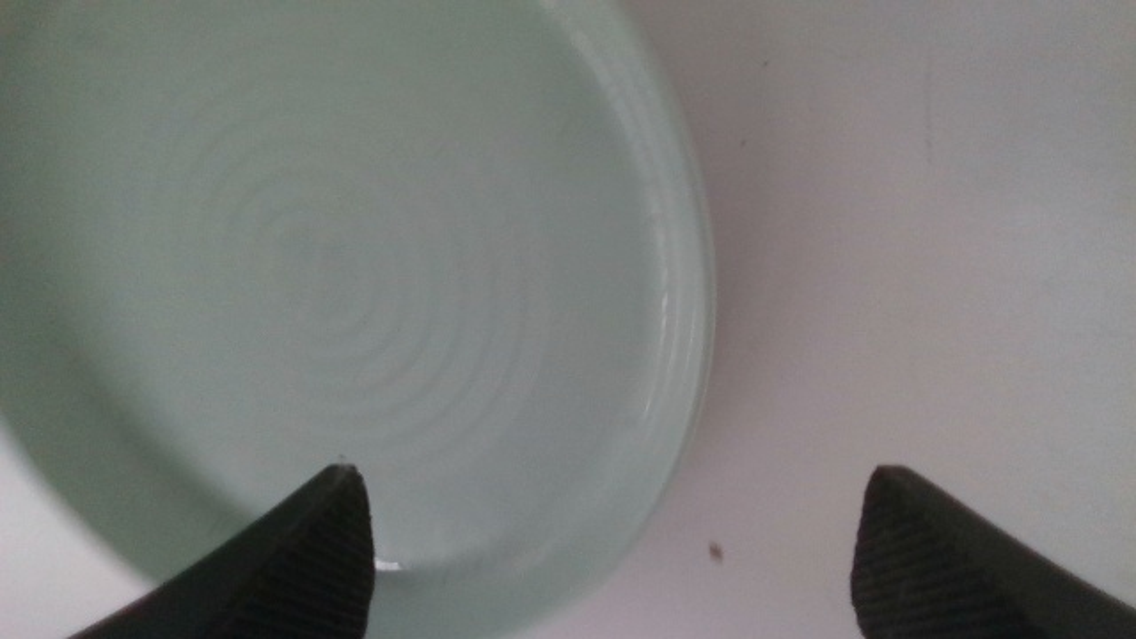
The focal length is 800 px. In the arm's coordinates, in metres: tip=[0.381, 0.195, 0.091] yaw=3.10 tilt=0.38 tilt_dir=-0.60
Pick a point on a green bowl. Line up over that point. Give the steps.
Green bowl: pixel (338, 284)
Going straight down, the gripper lands at: (699, 408)
Gap right in the image ≈ -0.092 m
Gap up in the image ≈ 0.025 m
Image right, in the arm's axes = (cos(yaw), sin(yaw)) = (cos(3.10), sin(3.10)) = (-0.999, 0.042)
Image up, in the arm's axes = (-sin(yaw), cos(yaw)) = (-0.042, -0.999)
Move = gap right * image right + gap up * image up = -0.092 * (-0.999, 0.042) + 0.025 * (-0.042, -0.999) = (0.091, -0.029) m
Target = tip + move = (0.381, 0.195) + (0.091, -0.029) = (0.472, 0.166) m
Length of the move = sqrt(0.091^2 + (-0.029)^2) = 0.096 m
Already lined up (within 0.02 m)? 0.096 >= 0.02, so no
